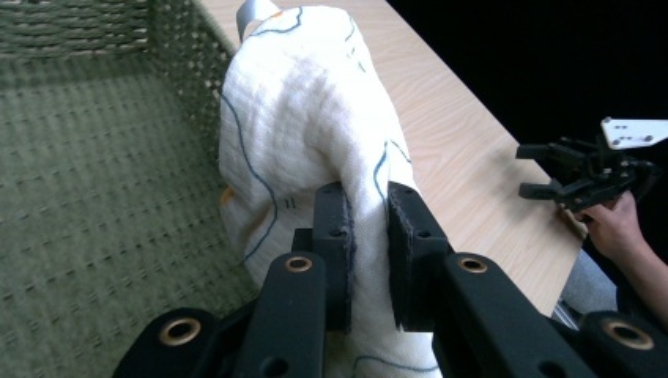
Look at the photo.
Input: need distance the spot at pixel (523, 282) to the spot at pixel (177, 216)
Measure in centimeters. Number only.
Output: 39.9
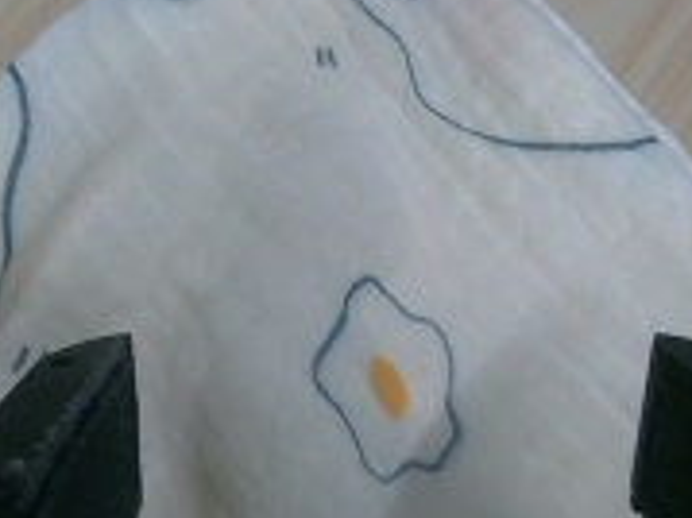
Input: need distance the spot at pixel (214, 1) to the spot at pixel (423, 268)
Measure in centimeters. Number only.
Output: 5.9
